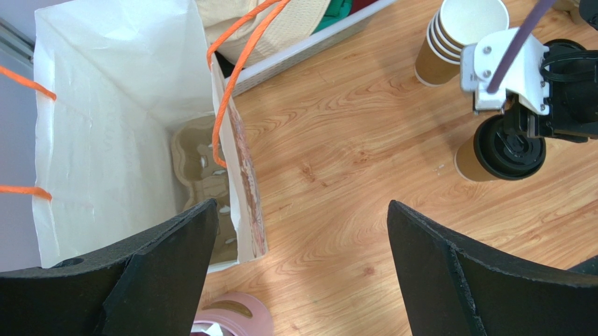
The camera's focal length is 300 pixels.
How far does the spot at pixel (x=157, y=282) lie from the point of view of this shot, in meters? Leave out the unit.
0.087
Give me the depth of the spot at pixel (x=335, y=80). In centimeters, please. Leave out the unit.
50.7
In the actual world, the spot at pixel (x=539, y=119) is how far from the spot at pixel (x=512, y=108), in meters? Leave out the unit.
0.023
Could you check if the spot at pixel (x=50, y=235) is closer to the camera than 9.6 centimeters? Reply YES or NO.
NO
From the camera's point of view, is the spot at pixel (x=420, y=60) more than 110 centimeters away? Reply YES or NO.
NO
